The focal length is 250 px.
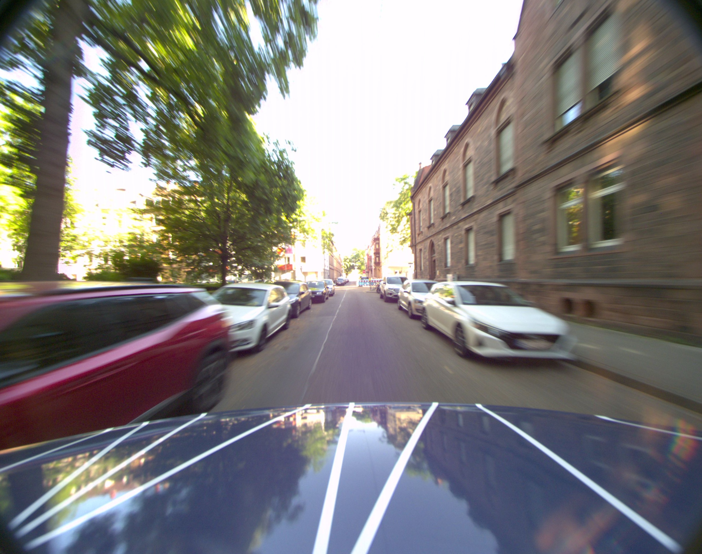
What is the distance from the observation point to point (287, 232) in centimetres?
1605

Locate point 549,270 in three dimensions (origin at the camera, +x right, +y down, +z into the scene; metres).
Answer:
(6.11, -0.28, 7.65)

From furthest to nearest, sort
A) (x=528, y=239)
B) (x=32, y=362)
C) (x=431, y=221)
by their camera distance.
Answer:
1. (x=431, y=221)
2. (x=528, y=239)
3. (x=32, y=362)

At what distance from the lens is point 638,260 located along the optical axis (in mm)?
5261

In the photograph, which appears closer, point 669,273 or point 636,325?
point 669,273

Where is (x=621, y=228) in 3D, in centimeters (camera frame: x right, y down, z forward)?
(606, -116, 555)

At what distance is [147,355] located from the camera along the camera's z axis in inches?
87.6

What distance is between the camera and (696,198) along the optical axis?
4.38 meters

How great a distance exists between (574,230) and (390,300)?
28.9 ft

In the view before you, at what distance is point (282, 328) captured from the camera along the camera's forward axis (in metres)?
7.33

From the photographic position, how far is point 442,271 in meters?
17.6

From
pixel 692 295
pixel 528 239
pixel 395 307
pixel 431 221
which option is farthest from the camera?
pixel 431 221

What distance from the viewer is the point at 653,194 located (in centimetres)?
501

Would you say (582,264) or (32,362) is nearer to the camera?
(32,362)

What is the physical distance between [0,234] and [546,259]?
48.8 m

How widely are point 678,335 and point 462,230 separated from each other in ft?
34.2

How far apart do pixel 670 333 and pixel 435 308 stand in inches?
168

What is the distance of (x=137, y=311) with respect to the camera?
7.71ft

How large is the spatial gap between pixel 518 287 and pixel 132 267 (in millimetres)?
18847

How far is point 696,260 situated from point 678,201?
1142 mm

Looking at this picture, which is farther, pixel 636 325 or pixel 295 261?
pixel 295 261

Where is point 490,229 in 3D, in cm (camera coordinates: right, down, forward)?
(637, -233, 1140)

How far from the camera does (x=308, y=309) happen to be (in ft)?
41.3
